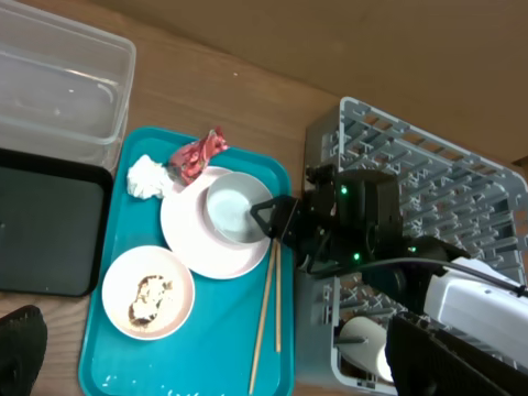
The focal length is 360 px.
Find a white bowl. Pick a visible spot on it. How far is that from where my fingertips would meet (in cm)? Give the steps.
Where the fingertips would meet: pixel (214, 325), depth ≈ 9.5 cm
White bowl: pixel (144, 262), depth ≈ 49.0 cm
Forward = object depth - fingertip depth = 49.0 - 9.5 = 39.5 cm
Right of the fingertips ≈ -9.9 cm
Down from the fingertips ≈ 5.2 cm
Distance = √(forward² + right² + down²) = √(39.5² + (-9.9)² + 5.2²) = 41.1 cm
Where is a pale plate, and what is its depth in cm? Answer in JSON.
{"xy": [220, 259], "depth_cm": 56.3}
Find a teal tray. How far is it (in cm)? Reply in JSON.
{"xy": [193, 363], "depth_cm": 49.3}
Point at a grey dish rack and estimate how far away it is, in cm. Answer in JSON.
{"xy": [464, 196], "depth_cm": 80.3}
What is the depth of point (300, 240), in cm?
49.6
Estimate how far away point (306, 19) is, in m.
0.645
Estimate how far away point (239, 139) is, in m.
0.668
